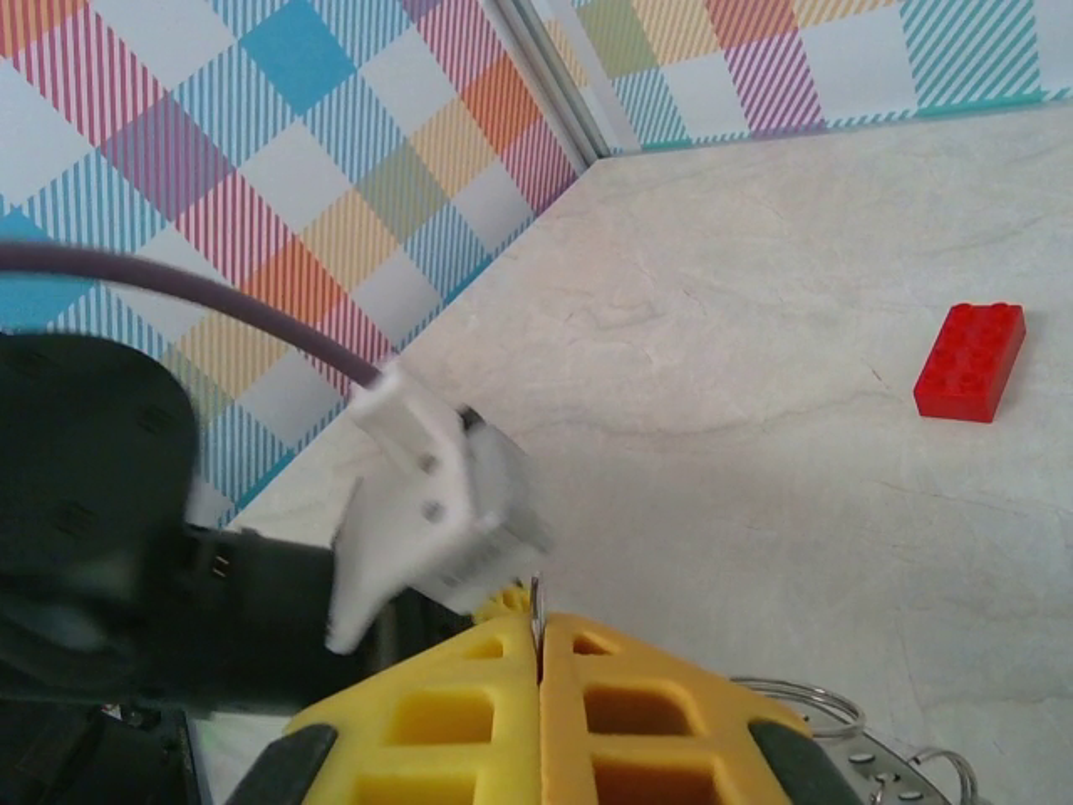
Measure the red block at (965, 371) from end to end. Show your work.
True span ≈ 6.3 cm
Edges: (948, 418), (991, 305)
Apparent span = sqrt((991 - 948)^2 + (418 - 305)^2) = 121 px
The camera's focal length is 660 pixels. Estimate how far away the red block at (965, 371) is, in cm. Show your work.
Depth = focal length * true span / apparent span = 660 * 6.3 / 121 = 34.4 cm
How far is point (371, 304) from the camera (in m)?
0.792
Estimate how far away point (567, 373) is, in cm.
54.6
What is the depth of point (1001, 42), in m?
0.476
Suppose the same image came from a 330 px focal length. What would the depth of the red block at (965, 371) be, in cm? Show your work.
Depth = focal length * true span / apparent span = 330 * 6.3 / 121 = 17.2 cm
